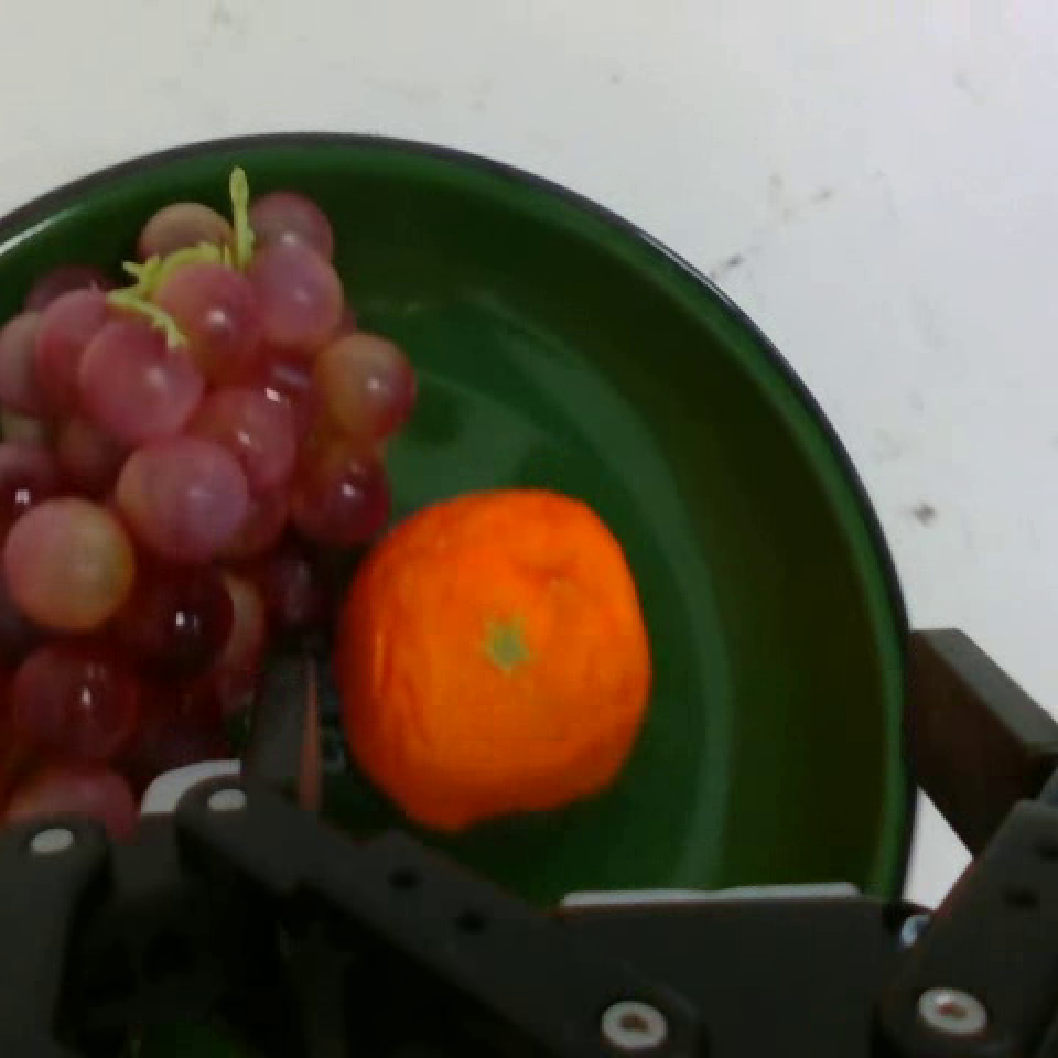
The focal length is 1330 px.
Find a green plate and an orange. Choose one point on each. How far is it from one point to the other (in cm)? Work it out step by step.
Green plate: at (591, 373), depth: about 29.1 cm
Orange: at (492, 662), depth: about 23.0 cm
Gap across the image: about 6.3 cm
Depth gap = 29.1 - 23.0 = 6.1 cm
Distance = sqrt(gap across the image^2 + depth gap^2) = sqrt(6.3^2 + 6.1^2) = 8.8 cm
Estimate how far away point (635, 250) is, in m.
0.28
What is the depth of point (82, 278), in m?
0.27
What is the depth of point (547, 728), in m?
0.23
